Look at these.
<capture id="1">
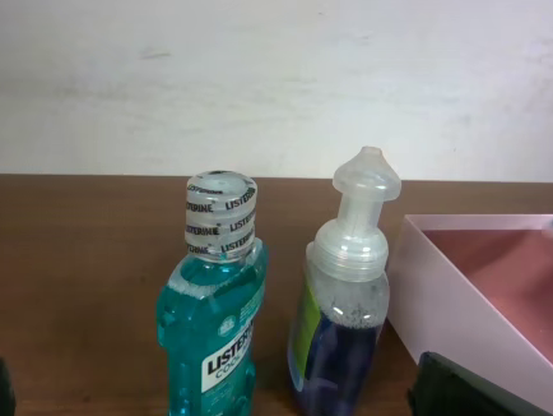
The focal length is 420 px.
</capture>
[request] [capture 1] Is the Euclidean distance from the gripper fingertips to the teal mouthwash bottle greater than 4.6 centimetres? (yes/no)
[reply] yes
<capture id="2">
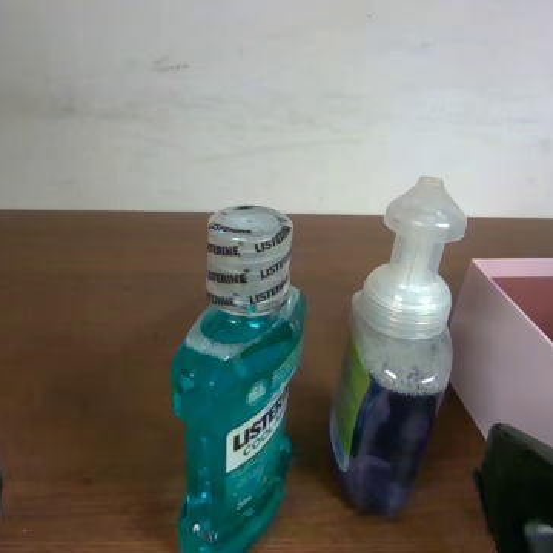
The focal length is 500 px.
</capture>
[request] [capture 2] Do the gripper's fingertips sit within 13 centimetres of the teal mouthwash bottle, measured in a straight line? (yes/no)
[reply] yes
